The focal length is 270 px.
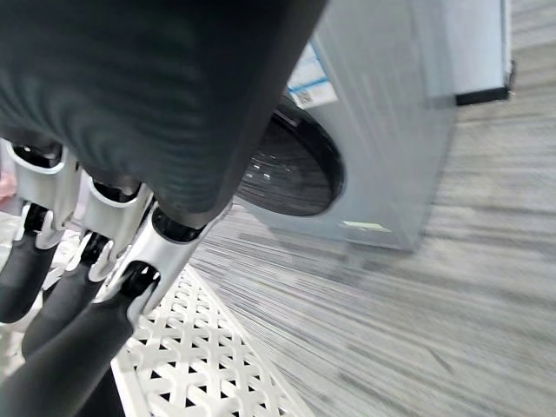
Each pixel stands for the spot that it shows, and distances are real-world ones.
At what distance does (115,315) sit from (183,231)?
3.4 centimetres

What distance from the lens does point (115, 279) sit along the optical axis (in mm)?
95

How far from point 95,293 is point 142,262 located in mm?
30

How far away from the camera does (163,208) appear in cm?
8.5

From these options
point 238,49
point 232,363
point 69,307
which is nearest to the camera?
point 238,49

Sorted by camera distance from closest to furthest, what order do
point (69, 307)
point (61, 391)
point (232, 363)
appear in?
point (61, 391)
point (69, 307)
point (232, 363)

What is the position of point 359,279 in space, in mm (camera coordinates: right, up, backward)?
(278, -170, -813)

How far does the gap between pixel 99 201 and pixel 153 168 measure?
0.196 feet

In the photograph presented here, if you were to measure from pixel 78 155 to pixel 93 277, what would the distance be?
0.058 metres

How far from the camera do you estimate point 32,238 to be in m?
0.109

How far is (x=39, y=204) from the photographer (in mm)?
108

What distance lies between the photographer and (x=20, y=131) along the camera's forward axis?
0.077 metres

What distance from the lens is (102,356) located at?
3.27 inches

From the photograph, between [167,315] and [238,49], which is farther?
[167,315]

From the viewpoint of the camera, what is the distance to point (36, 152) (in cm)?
9.2

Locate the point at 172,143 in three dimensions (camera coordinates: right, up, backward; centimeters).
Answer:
(-2.0, 1.7, -6.0)

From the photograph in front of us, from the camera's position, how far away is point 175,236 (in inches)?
3.84

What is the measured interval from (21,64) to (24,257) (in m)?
0.087

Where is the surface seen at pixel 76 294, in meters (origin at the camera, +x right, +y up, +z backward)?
(-0.071, -0.027, -0.103)

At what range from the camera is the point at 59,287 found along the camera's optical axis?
0.104 m

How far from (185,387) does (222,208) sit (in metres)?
0.115

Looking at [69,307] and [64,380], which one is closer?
[64,380]

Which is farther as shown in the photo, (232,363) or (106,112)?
(232,363)
